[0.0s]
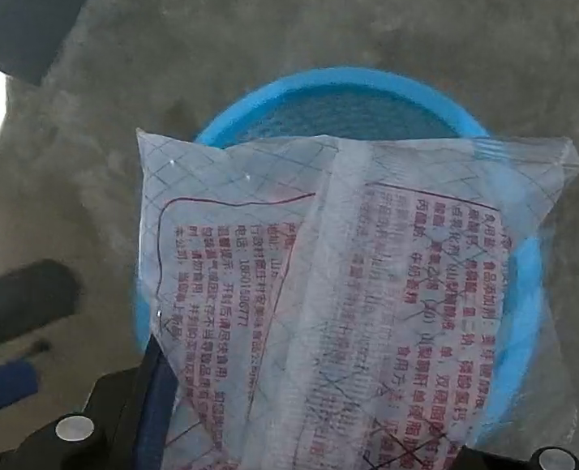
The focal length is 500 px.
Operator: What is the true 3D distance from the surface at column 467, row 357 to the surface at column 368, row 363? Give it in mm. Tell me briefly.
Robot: Just about 17 millimeters.
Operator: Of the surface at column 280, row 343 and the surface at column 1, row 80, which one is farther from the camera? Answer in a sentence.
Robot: The surface at column 1, row 80 is farther.
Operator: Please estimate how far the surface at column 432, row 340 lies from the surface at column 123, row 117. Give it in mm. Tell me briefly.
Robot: 700 millimeters
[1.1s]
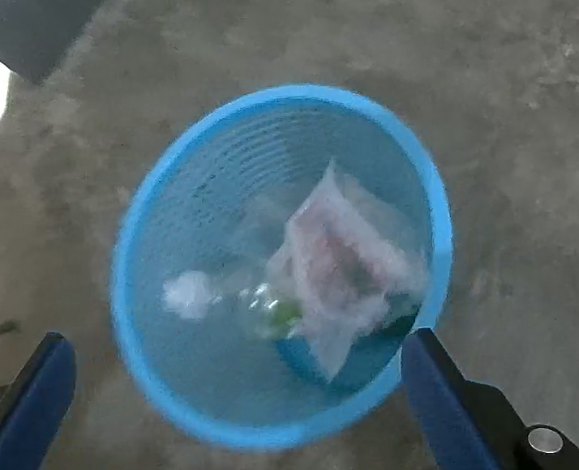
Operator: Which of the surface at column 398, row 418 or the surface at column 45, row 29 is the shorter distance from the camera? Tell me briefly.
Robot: Should be the surface at column 398, row 418.
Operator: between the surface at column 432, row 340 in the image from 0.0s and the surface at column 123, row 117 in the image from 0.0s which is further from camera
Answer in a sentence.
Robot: The surface at column 123, row 117 in the image from 0.0s lies farther out.
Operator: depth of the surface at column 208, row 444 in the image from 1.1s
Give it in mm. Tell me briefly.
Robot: 520 millimeters, roughly.
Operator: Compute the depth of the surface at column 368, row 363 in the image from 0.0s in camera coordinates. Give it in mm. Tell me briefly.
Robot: Looks like 81 millimeters.
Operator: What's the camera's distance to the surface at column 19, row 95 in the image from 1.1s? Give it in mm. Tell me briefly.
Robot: Maybe 935 millimeters.
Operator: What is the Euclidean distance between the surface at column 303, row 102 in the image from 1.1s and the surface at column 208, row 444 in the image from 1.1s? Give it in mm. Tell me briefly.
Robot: Somewhere around 380 millimeters.
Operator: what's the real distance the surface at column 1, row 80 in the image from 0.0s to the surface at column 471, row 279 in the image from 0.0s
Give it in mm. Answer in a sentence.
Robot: My estimate is 1136 millimeters.
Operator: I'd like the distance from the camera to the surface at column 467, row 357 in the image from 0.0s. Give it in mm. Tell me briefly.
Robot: 79 millimeters from the camera.
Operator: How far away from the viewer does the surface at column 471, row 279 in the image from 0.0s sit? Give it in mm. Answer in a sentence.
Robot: It's 85 millimeters away.
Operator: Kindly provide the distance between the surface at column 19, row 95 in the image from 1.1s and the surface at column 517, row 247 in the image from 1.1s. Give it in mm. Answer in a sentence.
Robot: The distance is about 988 millimeters.
